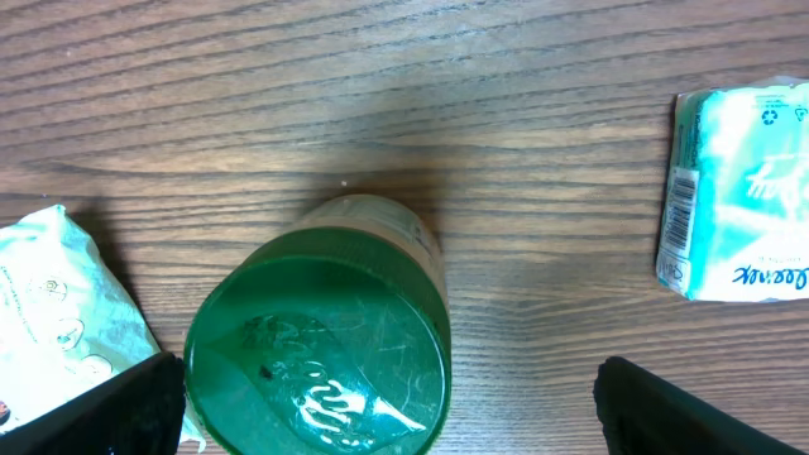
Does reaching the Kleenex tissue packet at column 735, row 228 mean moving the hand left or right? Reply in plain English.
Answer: Pretty sure it's right.
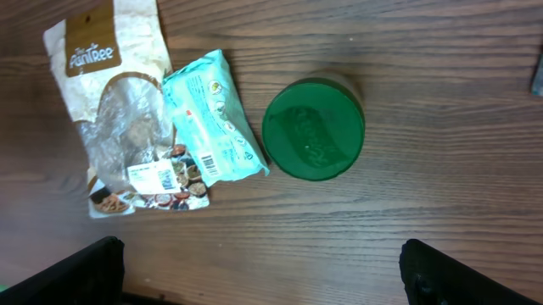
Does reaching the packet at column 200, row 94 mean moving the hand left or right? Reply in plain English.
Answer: Pretty sure it's left.
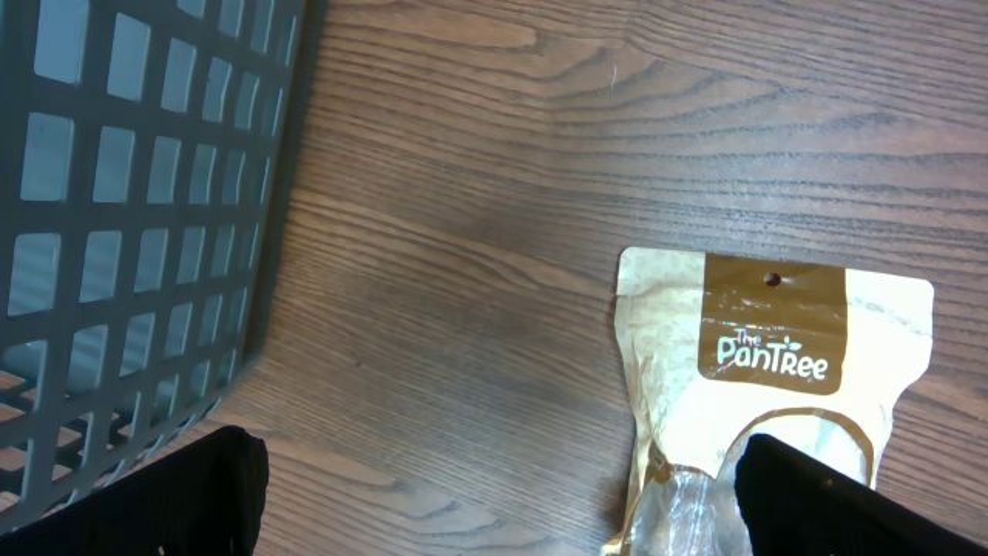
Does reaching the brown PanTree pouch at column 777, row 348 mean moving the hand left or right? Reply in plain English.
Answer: Pretty sure it's right.
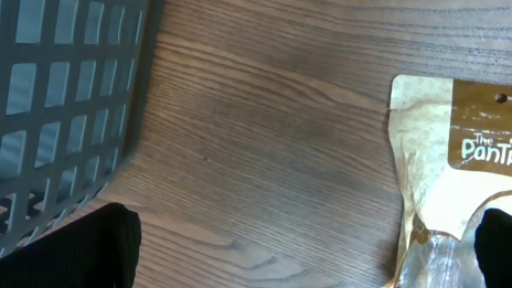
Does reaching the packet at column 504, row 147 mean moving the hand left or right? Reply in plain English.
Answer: Pretty sure it's right.
